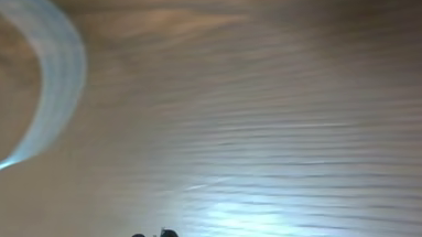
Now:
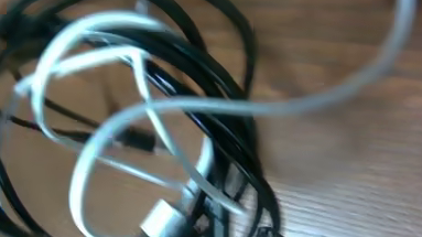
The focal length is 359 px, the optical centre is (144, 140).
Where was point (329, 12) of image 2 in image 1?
out of view
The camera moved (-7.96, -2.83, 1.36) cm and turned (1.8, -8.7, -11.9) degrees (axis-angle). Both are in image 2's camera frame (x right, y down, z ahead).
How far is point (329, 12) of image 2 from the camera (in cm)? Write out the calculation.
In image 1: out of view, so can't triangulate
Depth by eye: about 20.9 cm
